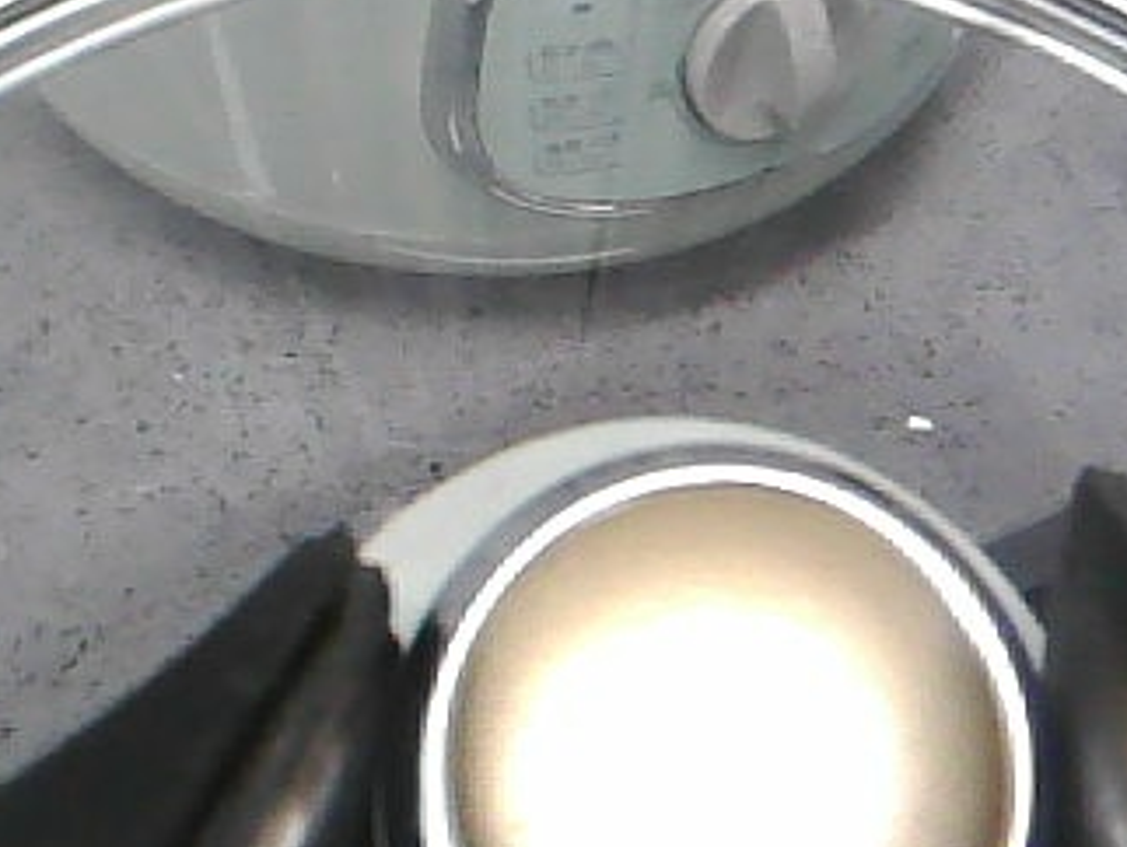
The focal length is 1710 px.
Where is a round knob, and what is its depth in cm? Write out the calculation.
Position in the image: (726, 764)
Endpoints: (421, 778), (1030, 778)
Span in pixels = 1030 - 421 = 609 px
Real span ≈ 3.7 cm
Distance from the camera = focal length · real span / span in pixels = 1710 · 3.7 / 609 = 10.4 cm
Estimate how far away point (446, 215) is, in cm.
34.2
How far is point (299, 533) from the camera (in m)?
0.345
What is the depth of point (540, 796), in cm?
10.4
